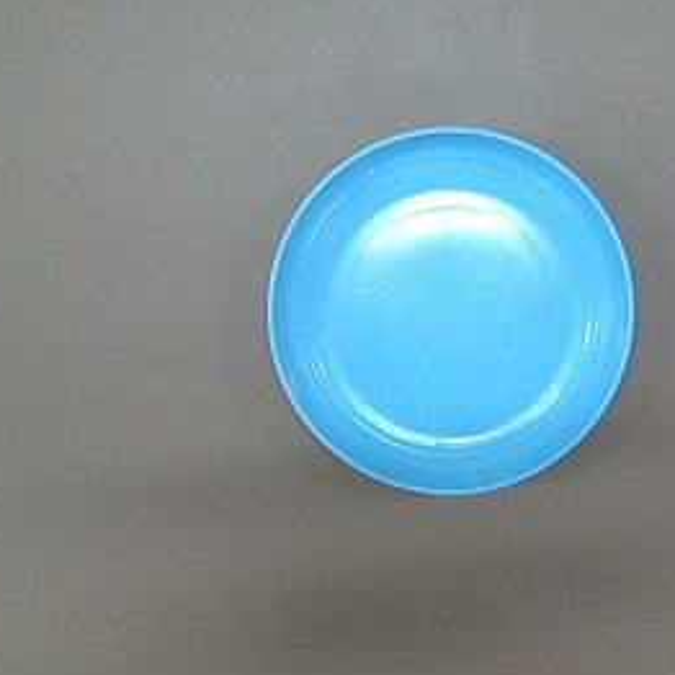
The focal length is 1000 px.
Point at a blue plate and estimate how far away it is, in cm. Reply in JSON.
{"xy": [452, 279], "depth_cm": 55.4}
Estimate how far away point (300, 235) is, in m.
0.536
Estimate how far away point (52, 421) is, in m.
0.576
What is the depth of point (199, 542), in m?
0.592
